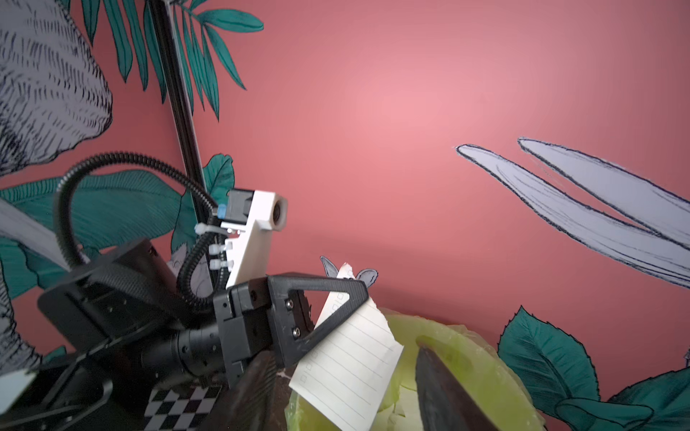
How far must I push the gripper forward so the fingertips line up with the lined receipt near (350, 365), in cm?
6.1 cm

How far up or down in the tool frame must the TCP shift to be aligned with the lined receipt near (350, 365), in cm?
9.3 cm down

